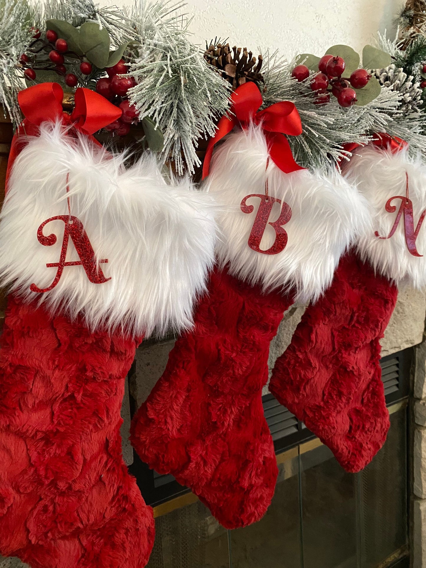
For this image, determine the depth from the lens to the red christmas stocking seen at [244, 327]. About 72.2 centimetres.
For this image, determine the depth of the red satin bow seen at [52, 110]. About 57.9 centimetres.
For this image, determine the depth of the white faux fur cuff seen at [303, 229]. About 67.8 centimetres.
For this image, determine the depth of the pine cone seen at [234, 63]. About 65.7 centimetres.
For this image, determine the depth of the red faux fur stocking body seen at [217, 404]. About 73.3 centimetres.
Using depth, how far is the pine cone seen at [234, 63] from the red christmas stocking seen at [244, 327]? About 30.9 centimetres.
